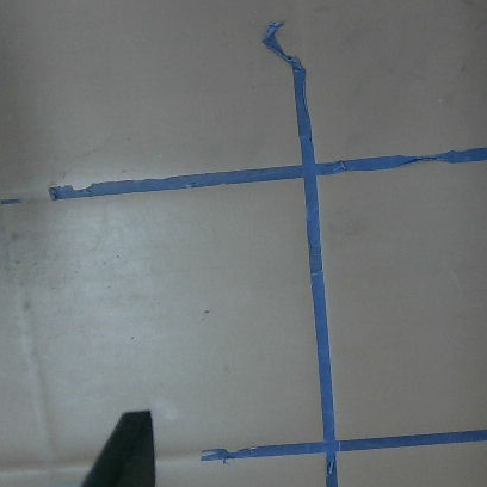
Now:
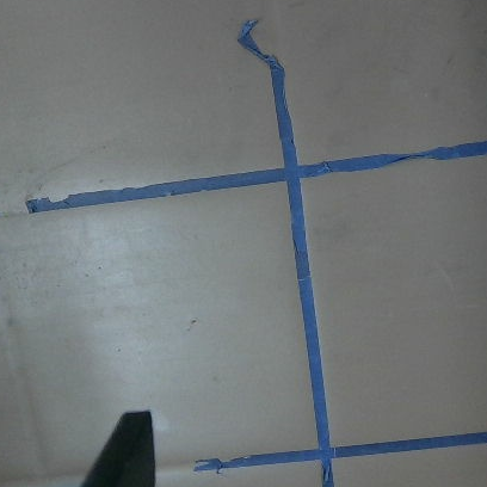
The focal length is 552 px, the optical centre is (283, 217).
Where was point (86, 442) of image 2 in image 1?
[95, 428]
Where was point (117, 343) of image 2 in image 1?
[131, 330]
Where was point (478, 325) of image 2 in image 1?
[482, 324]
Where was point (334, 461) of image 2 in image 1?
[339, 454]
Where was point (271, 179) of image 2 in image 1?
[289, 176]
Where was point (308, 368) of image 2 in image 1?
[316, 361]
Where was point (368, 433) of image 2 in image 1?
[372, 428]
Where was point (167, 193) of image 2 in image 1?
[188, 186]
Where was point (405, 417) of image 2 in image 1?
[408, 412]
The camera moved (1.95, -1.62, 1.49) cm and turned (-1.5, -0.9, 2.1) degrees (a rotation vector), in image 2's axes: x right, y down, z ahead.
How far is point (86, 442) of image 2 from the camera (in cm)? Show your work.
Same point in image 1: (95, 428)
Lens distortion: small
Without the rotation = (95, 428) rotated by (1.5, 0.9, -2.1) degrees = (114, 417)
Disparity in x = 114 − 86 = 28 px
Pixels from centre = 114 − 283 = -169 px
Depth = (focal length × move right − pixels from centre × move ahead) ÷ disparity = (552 × 1.95 − (-169) × 1.49) ÷ 28 = (1076.4 − (-251.81)) ÷ 28 = 1328.21 ÷ 28 = 47.4 cm
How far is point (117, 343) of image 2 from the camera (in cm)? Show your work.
Same point in image 1: (131, 330)
Lens distortion: small
Without the rotation = (131, 330) rotated by (1.5, 0.9, -2.1) degrees = (145, 320)
Disparity in x = 145 − 117 = 28 px
Pixels from centre = 145 − 283 = -138 px
Depth = (focal length × move right − pixels from centre × move ahead) ÷ disparity = (552 × 1.95 − (-138) × 1.49) ÷ 28 = (1076.4 − (-205.62)) ÷ 28 = 1282.02 ÷ 28 = 45.8 cm
